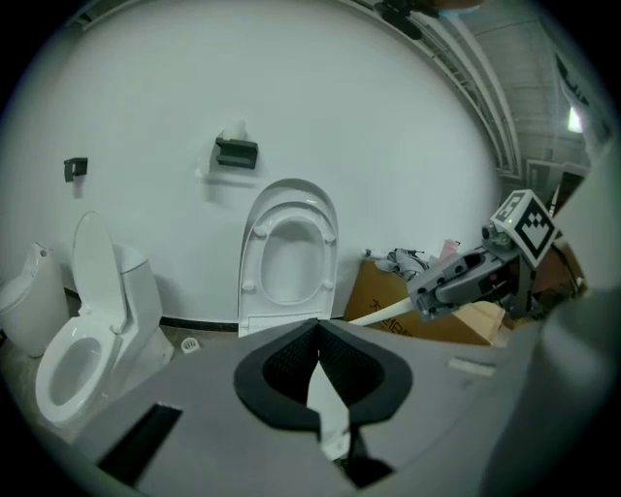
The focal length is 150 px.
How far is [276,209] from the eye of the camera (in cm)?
45.3

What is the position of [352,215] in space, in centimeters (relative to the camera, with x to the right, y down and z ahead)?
(23.6, -18.3, 82.3)

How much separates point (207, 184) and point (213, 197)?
69mm

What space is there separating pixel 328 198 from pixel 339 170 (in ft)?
0.94

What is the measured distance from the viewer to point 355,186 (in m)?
0.77

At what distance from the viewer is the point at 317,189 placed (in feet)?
1.74

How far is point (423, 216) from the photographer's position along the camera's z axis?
3.223ft

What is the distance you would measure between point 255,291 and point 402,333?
69.8 cm

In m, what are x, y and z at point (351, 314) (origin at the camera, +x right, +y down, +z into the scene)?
(0.290, 0.488, 0.995)

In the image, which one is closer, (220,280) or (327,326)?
(327,326)

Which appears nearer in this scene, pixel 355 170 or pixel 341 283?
pixel 355 170

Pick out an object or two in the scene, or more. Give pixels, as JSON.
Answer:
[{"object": "handle", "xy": [379, 313]}]

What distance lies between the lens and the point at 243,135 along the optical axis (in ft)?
1.65

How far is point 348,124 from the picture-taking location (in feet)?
2.09

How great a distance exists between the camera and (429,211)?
3.222 ft

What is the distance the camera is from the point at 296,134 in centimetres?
59.9

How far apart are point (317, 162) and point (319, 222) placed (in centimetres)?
37.6

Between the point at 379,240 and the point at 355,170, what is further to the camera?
the point at 379,240
